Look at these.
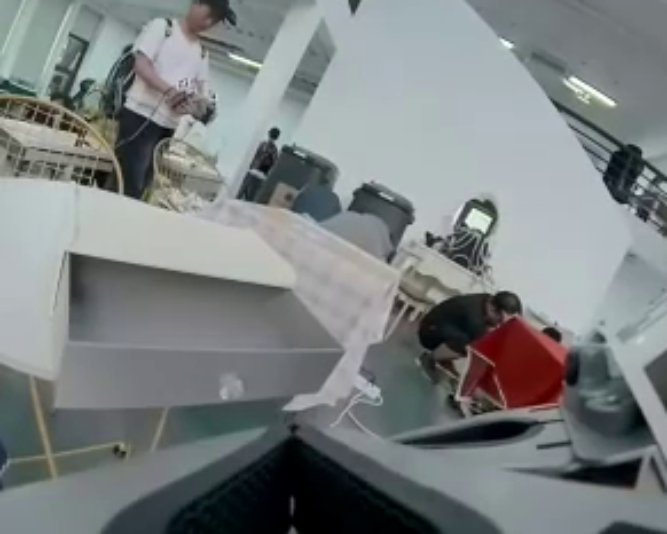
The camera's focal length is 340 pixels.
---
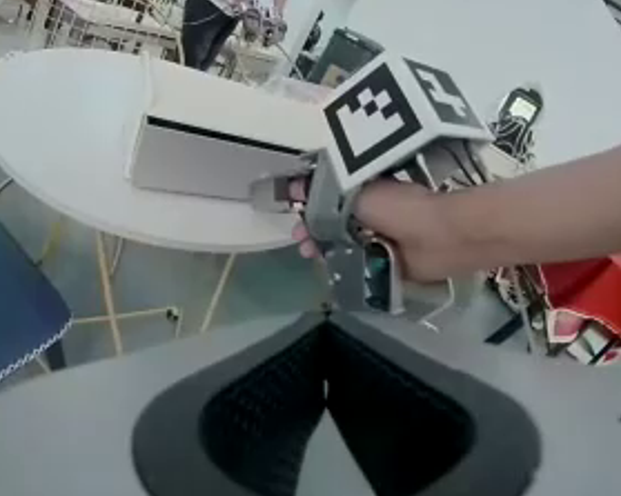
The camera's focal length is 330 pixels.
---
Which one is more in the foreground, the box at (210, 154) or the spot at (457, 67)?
Of the box at (210, 154) and the spot at (457, 67), nearest the camera position is the box at (210, 154).
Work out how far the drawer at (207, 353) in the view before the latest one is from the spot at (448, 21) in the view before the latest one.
Measured in 3D, the distance from the drawer at (207, 353) in the view before the latest one to the spot at (448, 21) in the view before the latest one is 4.47 metres.
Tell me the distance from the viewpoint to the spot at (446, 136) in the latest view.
The depth of the spot at (446, 136) in the latest view is 0.16 metres.
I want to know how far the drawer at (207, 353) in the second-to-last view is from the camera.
Relative to the camera, the drawer at (207, 353) in the second-to-last view sits at a depth of 0.22 metres.
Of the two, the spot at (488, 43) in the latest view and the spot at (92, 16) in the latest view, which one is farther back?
Of the pair the spot at (488, 43) in the latest view and the spot at (92, 16) in the latest view, the one farther out is the spot at (488, 43) in the latest view.
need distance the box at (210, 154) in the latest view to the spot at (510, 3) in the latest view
The distance from the box at (210, 154) in the latest view to the spot at (510, 3) in the latest view is 3.99 metres.
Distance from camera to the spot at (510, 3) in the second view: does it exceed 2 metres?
Yes.
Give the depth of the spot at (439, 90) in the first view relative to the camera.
Judging by eye, the spot at (439, 90) in the first view is 3.53 metres from the camera.
